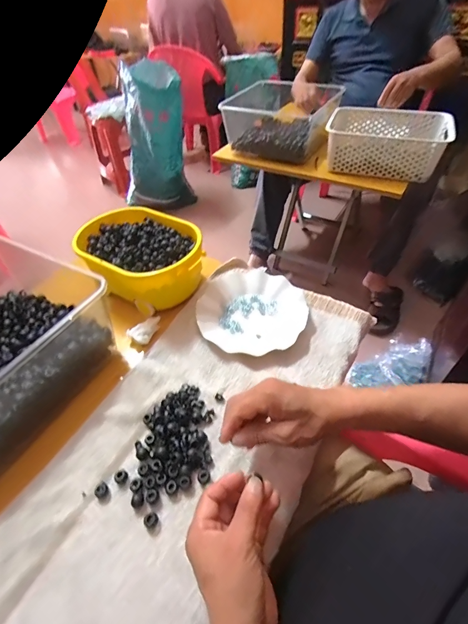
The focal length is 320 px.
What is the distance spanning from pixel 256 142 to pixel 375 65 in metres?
0.73

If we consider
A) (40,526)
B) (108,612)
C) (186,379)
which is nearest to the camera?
(108,612)

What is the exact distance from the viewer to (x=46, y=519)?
0.38m

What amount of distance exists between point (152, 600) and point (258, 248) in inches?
46.92

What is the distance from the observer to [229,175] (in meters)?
2.04

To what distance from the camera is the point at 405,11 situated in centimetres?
119.8

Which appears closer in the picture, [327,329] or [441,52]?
[327,329]

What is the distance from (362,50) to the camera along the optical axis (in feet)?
4.15

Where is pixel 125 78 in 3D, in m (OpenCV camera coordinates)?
(-0.469, -1.006, 1.395)

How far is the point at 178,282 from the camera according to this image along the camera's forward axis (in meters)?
0.53

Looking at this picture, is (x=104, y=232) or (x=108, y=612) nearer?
(x=108, y=612)

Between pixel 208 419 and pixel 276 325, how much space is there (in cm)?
18.9

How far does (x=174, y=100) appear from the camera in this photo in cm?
143.9

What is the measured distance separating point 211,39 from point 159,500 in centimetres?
213.2

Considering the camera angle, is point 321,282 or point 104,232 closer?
point 104,232

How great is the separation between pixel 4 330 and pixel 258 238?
1.00 metres

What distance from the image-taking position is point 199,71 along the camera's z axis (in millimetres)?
1727

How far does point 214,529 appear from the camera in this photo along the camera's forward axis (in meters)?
0.31

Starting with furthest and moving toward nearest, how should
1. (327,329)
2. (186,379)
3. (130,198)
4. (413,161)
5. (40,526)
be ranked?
(130,198) > (413,161) > (327,329) > (186,379) > (40,526)

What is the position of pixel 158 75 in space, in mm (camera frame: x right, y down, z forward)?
(-350, -1091, 1491)

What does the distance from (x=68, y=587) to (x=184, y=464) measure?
6.20 inches

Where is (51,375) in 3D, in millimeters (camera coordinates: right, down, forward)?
(-238, 83, 421)

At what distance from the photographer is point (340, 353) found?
49.9 cm
